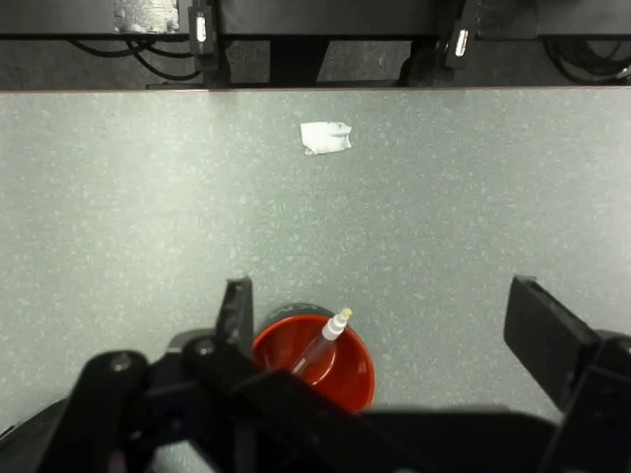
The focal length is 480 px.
- If you measured from the camera, would the spot at pixel [282, 385] or the spot at pixel [123, 27] be closer?
Options: the spot at pixel [282, 385] | the spot at pixel [123, 27]
- the spot at pixel [282, 385]
- Now find how far the spot at pixel [186, 274] is from the spot at pixel [282, 385].
Options: 143.9 centimeters | 67.2 centimeters | 31.4 centimeters | 308.2 centimeters
- 31.4 centimeters
- Let me know the depth of the spot at pixel [187, 105].
Options: 38.3 centimeters | 26.5 centimeters
- 38.3 centimeters
- Any idea how far the spot at pixel [148, 278] is from the spot at pixel [95, 132]?
Options: 18.2 centimeters | 26.4 centimeters | 12.5 centimeters
- 12.5 centimeters
- Camera-to-spot at pixel [148, 278] range?
Options: 193.6 centimeters | 38.9 centimeters | 66.4 centimeters | 113.4 centimeters
- 38.9 centimeters
